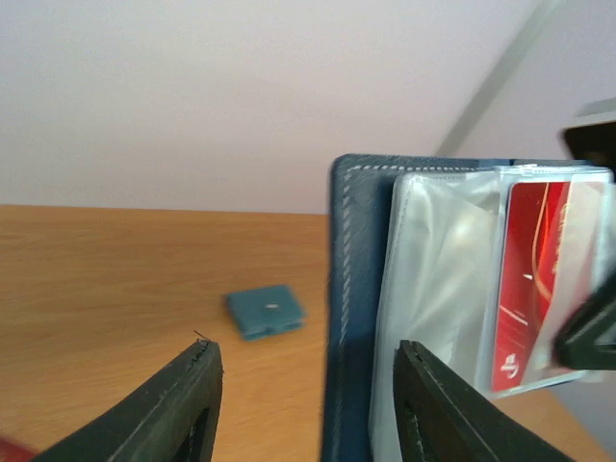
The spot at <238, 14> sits 49.8 cm from the camera.
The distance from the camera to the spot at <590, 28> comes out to 69.1 cm.
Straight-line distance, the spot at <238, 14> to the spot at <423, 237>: 49.4 cm.
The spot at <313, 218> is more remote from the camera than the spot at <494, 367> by 69.3 cm.
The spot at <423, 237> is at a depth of 11.5 cm.
